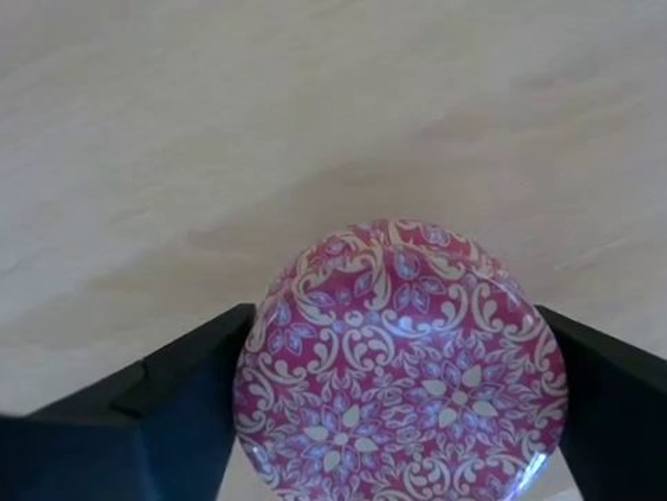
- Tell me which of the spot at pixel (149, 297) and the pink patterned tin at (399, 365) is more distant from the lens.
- Probably the spot at pixel (149, 297).
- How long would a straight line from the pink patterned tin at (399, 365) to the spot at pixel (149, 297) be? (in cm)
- Close to 8.3 cm.
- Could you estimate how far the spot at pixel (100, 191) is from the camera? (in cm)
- It's about 12.9 cm away.
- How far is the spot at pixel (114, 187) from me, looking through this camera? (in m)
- The camera is 0.129 m from the spot at pixel (114, 187).
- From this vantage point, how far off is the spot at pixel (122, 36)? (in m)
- I'd estimate 0.126 m.
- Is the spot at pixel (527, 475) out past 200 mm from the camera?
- No.
